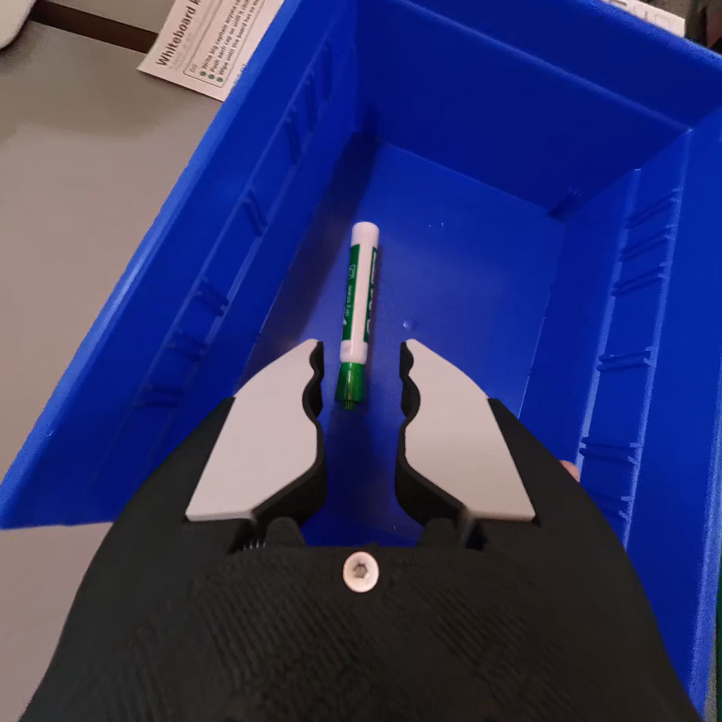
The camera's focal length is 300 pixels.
distance camera to the spot at pixel (128, 374)	11 cm
measured depth of the spot at pixel (67, 656)	4 cm
depth at the blue bin located at (488, 129)	20 cm
lens-to-green-capped white marker located at (358, 308) distance	19 cm
true distance the spot at pixel (0, 334) to the green-capped white marker located at (358, 308)	22 cm
camera depth of the spot at pixel (37, 59)	21 cm
more distant of the spot at pixel (564, 320) / the spot at pixel (690, 684)	the spot at pixel (564, 320)
